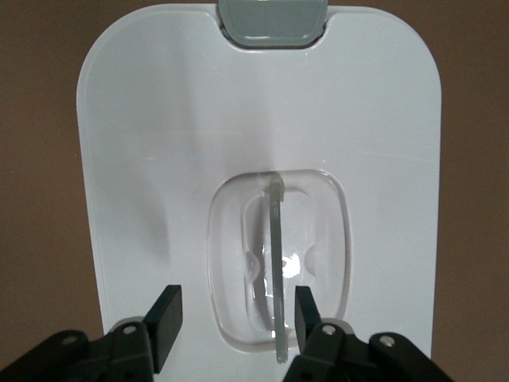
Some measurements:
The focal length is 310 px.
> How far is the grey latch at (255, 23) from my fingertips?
162 mm
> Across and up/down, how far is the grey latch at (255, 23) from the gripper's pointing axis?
10 mm to the right, then 159 mm up
